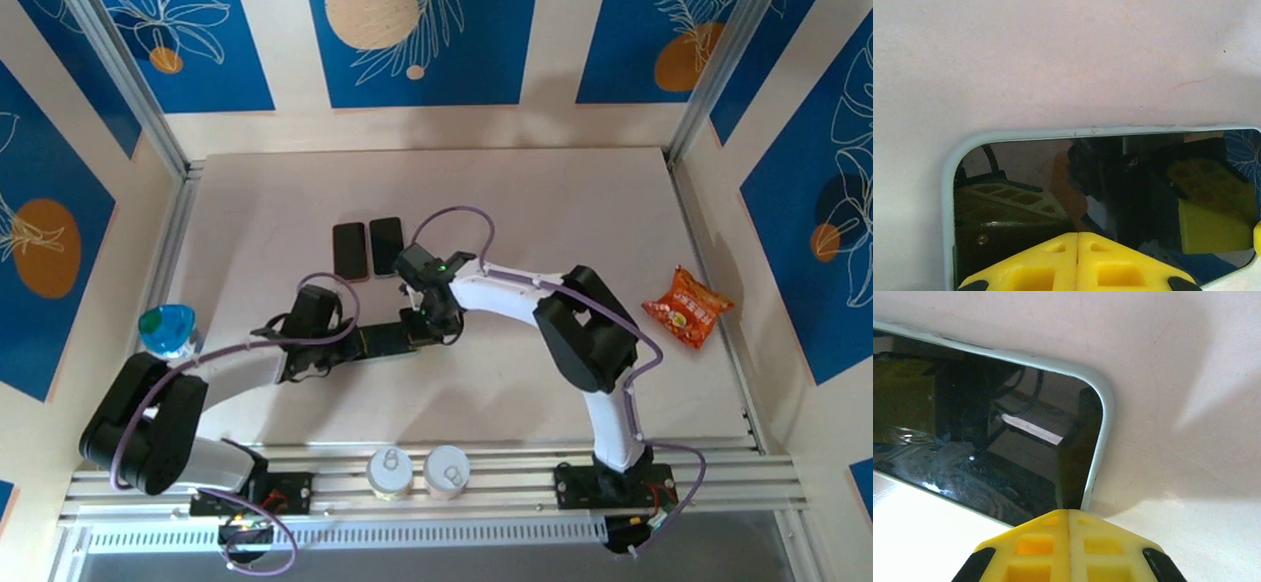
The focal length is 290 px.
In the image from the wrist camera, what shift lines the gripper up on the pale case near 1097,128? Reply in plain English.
The lateral and vertical move bringing the gripper in line with the pale case near 1097,128 is 0.7 cm right and 3.0 cm up.
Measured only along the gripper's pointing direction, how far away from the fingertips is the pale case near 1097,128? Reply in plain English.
Along the tool axis, the pale case near 1097,128 sits beyond the tool tip by 2.7 cm.
